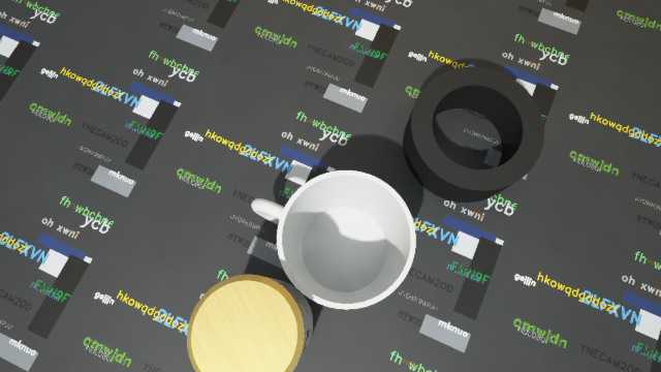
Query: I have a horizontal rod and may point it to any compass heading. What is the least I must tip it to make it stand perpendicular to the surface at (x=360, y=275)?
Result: 90°
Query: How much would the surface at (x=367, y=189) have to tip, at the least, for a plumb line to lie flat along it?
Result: 3°
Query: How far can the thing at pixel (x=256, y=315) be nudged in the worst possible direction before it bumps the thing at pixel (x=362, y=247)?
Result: 0.004 m
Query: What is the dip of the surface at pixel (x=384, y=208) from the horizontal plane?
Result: 85°
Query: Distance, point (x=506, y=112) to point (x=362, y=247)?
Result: 0.176 m
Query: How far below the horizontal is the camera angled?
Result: 76°
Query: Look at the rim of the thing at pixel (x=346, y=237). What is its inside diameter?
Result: 0.091 m
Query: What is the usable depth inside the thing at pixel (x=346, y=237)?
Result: 0.081 m
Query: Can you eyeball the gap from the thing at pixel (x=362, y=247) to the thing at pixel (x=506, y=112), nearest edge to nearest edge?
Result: 0.045 m
